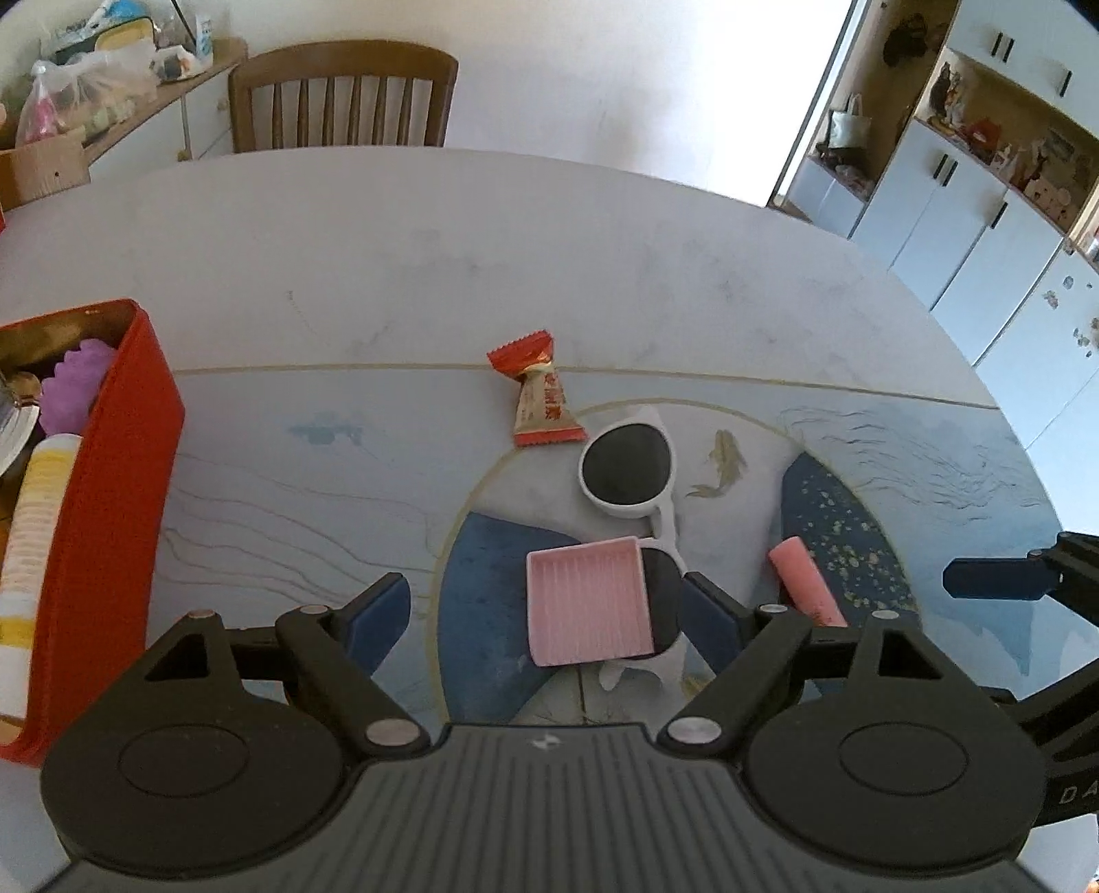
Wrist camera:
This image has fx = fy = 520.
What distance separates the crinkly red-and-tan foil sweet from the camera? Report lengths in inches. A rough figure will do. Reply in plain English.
Maybe 9 in.
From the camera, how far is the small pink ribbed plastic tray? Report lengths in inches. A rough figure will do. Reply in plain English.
The depth is 7 in.
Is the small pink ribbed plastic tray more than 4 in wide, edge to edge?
nope
